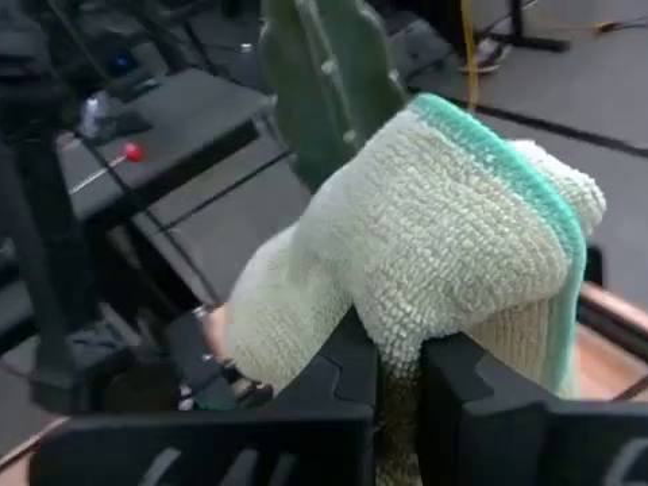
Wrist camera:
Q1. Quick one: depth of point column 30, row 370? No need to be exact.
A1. 39 centimeters

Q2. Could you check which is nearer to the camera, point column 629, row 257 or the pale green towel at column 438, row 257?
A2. The pale green towel at column 438, row 257

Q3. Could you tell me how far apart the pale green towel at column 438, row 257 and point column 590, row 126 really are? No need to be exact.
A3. 230 centimeters

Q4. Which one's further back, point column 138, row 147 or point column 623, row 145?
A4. Point column 623, row 145

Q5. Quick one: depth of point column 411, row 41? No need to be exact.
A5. 256 centimeters

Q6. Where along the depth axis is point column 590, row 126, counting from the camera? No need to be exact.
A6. 196 centimeters

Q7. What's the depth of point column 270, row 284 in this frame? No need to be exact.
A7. 11 centimeters

